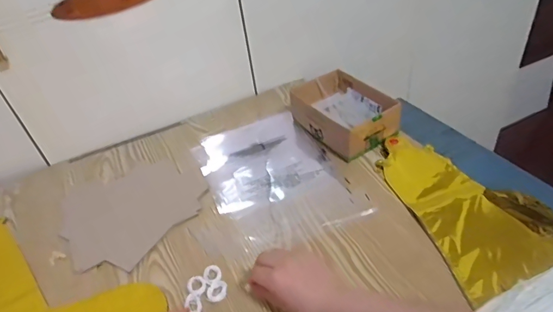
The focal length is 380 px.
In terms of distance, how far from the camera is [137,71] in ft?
2.501

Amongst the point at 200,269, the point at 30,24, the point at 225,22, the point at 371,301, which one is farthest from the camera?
the point at 225,22

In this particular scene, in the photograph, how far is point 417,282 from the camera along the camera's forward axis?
0.495 metres

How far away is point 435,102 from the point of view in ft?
5.457

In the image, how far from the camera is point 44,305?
529 millimetres

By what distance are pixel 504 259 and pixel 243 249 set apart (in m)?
0.356

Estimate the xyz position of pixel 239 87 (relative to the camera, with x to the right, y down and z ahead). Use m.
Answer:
(-0.085, -0.155, 0.873)

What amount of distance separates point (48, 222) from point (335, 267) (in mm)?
480

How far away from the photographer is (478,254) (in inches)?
19.99

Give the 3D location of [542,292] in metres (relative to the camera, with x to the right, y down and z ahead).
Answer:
(0.315, 0.161, 0.454)

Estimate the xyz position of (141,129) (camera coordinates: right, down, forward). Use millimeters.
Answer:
(-285, -56, 811)

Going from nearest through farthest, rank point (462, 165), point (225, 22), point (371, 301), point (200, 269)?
point (371, 301) → point (200, 269) → point (462, 165) → point (225, 22)

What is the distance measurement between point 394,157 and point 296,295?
0.344 m

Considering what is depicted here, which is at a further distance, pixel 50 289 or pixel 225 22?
pixel 225 22

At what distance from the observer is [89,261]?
58.4 cm

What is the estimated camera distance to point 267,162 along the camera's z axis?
69.7cm

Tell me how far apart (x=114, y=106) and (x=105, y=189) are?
176 mm

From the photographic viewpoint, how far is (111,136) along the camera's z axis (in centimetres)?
79.3

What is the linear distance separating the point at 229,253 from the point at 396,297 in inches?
9.28

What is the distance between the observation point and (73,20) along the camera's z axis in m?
0.671

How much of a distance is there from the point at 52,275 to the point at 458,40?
4.700 feet

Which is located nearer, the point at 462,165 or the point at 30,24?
the point at 30,24

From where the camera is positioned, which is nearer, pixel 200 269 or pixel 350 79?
pixel 200 269
